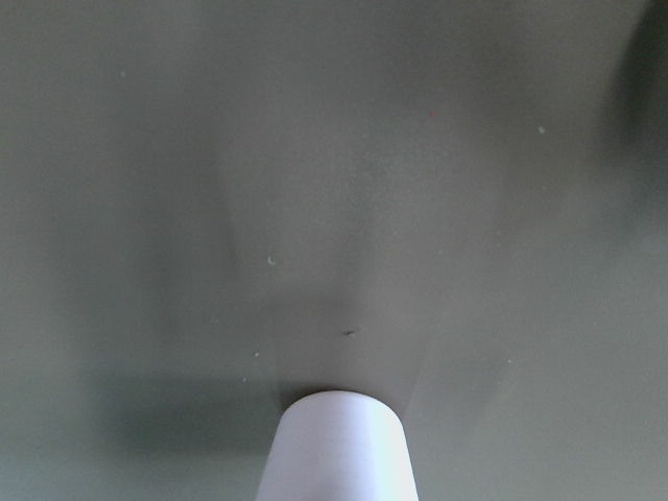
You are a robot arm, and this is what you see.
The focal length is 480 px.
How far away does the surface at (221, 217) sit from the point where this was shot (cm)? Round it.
16 centimeters
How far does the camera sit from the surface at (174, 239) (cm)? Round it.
17 centimeters
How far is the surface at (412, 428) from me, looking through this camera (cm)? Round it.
23 centimeters
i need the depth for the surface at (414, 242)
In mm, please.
166 millimeters
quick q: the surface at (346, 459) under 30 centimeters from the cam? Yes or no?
yes
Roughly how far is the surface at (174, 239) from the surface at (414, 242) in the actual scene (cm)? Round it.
8 centimeters
